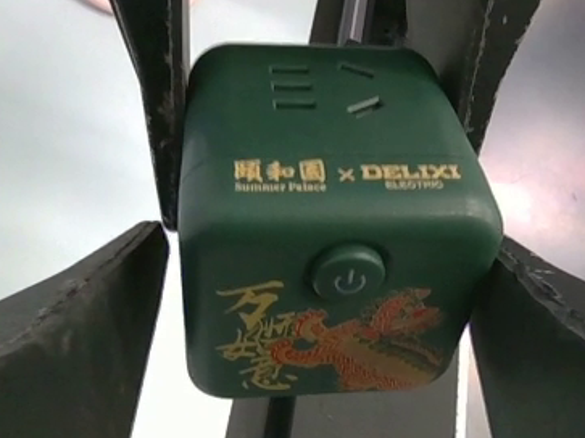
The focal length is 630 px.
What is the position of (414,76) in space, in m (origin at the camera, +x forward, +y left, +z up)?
(0.127, -0.025, 0.030)

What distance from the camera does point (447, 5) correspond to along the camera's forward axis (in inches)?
5.31

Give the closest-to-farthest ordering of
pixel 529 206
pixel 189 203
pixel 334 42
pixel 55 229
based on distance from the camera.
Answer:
pixel 189 203 → pixel 55 229 → pixel 334 42 → pixel 529 206

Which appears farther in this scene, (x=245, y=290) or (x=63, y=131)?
(x=63, y=131)

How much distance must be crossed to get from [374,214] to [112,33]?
0.333 metres

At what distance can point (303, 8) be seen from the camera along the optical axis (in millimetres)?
472

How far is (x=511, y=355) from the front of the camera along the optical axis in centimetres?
11.2

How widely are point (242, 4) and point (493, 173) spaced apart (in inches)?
9.65

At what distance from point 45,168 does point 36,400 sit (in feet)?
0.927

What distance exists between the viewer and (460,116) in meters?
0.135

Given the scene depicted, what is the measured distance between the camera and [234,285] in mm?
109

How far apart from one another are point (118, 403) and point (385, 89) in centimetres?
7.8

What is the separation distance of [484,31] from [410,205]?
0.137ft

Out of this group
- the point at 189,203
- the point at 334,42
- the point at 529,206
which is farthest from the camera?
the point at 529,206

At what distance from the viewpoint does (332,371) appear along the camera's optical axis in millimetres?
129

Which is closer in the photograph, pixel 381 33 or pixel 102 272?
pixel 102 272

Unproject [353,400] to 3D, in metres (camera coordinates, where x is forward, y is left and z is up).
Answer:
(0.391, -0.037, -0.108)

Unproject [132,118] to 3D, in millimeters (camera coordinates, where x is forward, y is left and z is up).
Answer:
(378, 96, 62)

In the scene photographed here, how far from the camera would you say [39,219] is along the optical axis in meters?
0.337

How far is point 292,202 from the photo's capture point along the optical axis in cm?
10.1

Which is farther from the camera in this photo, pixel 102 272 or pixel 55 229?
pixel 55 229

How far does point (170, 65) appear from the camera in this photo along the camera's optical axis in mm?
114

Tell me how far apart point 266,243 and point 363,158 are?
23 millimetres
